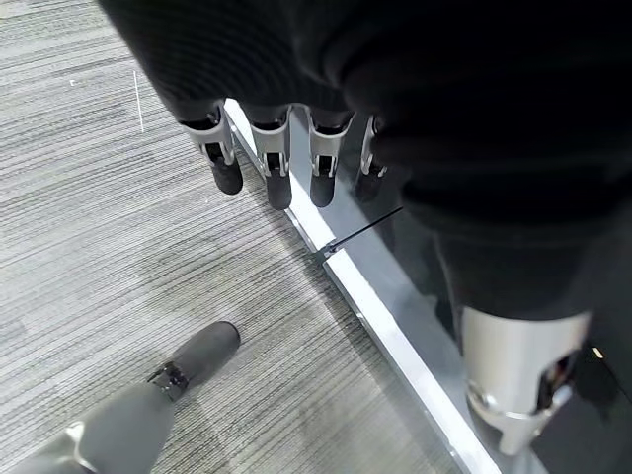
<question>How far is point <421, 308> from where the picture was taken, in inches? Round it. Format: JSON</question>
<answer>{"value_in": 18}</answer>
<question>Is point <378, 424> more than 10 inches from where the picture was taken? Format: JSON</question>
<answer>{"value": true}</answer>
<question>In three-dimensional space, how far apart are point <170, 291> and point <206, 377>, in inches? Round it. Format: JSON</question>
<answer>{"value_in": 6}</answer>
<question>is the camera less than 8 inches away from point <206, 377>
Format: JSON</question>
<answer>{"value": false}</answer>
